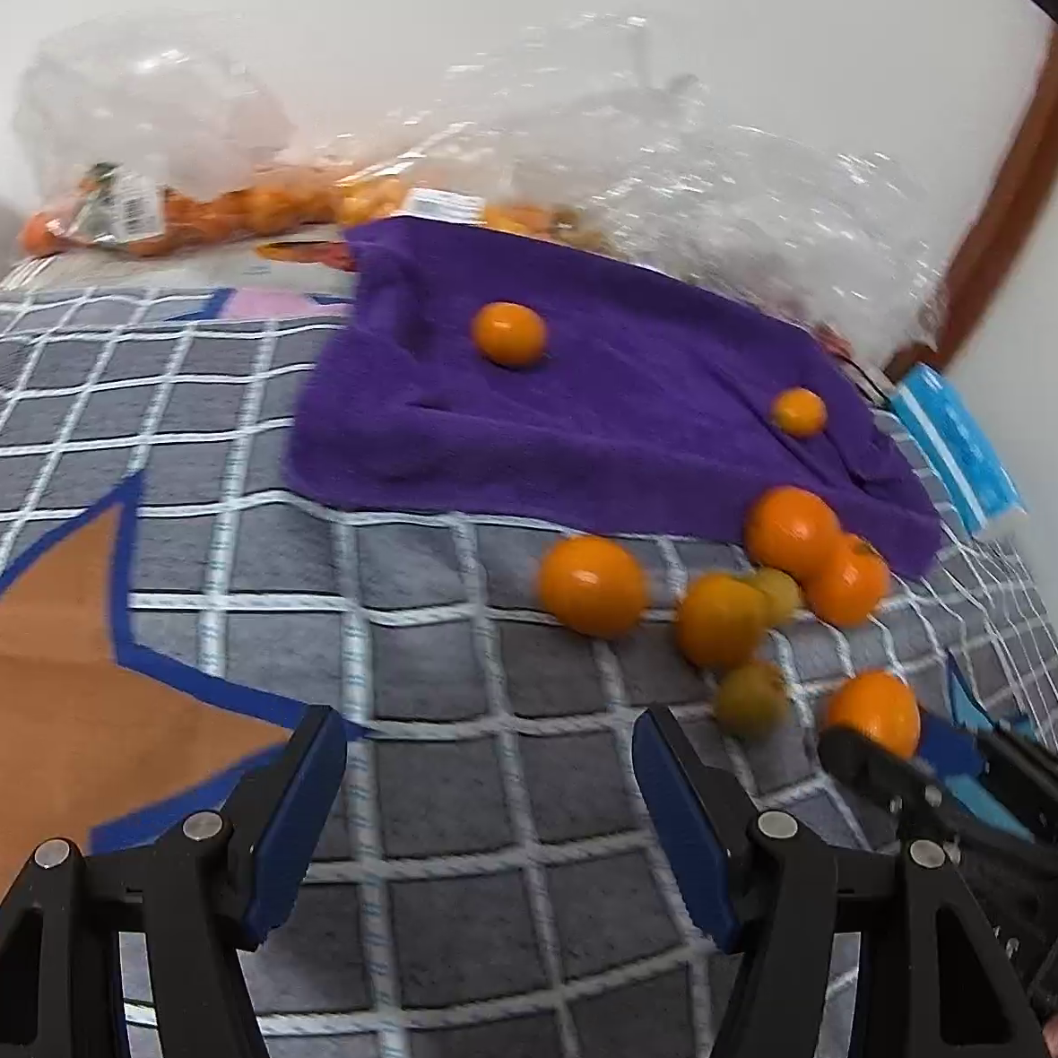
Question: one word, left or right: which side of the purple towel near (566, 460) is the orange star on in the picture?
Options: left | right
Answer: left

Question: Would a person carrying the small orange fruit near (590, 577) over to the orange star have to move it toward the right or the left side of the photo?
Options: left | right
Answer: left

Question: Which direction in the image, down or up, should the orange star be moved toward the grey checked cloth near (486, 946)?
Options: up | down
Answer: down

